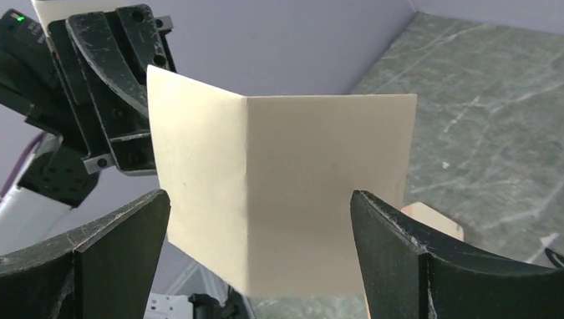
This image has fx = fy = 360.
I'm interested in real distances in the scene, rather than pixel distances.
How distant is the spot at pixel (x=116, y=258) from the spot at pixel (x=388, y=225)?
Roughly 76 mm in a straight line.
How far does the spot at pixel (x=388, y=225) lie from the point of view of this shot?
Estimated at 103 mm.
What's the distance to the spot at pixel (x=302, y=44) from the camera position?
Its depth is about 783 mm.
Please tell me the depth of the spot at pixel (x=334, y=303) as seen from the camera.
Maybe 598 mm.
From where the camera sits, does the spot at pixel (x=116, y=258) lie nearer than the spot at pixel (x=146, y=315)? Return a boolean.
True
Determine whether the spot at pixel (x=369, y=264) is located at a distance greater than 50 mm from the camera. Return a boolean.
True
